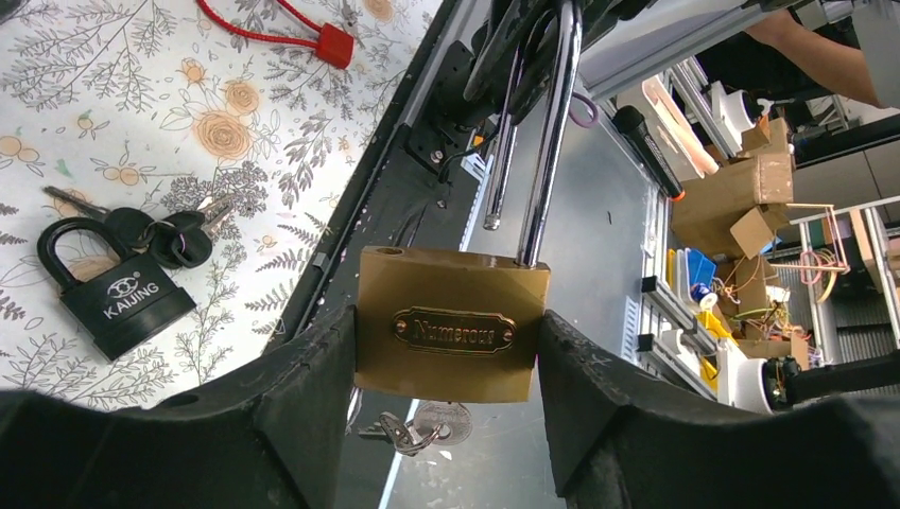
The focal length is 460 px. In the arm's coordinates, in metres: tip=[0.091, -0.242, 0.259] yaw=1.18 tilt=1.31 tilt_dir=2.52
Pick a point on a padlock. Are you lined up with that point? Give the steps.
Padlock: at (130, 302)
Spot straight below the gripper: (445, 316)
Error right in the image ≈ -0.066 m
Error up in the image ≈ 0.035 m
Image right, in the arm's axes = (cos(yaw), sin(yaw)) = (cos(1.18), sin(1.18)) = (0.381, 0.925)
Image up, in the arm's axes = (-sin(yaw), cos(yaw)) = (-0.925, 0.381)
Move = error right × image right + error up × image up = -0.066 × (0.381, 0.925) + 0.035 × (-0.925, 0.381) = (-0.058, -0.048) m
Target = tip + move = (0.091, -0.242) + (-0.058, -0.048) = (0.033, -0.290) m
Distance to move = √((-0.058)² + (-0.048)²) = 0.075 m
Lined up (within 0.02 m)? 0.075 ≥ 0.02, so no
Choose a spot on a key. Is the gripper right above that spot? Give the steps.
Key: at (130, 222)
Spot straight below the gripper: (445, 316)
Error right in the image ≈ -0.076 m
Error up in the image ≈ 0.093 m
Image right, in the arm's axes = (cos(yaw), sin(yaw)) = (cos(1.18), sin(1.18)) = (0.381, 0.925)
Image up, in the arm's axes = (-sin(yaw), cos(yaw)) = (-0.925, 0.381)
Move = error right × image right + error up × image up = -0.076 × (0.381, 0.925) + 0.093 × (-0.925, 0.381) = (-0.115, -0.035) m
Target = tip + move = (0.091, -0.242) + (-0.115, -0.035) = (-0.024, -0.277) m
Distance to move = √((-0.115)² + (-0.035)²) = 0.120 m
Lined up (within 0.02 m)? 0.120 ≥ 0.02, so no
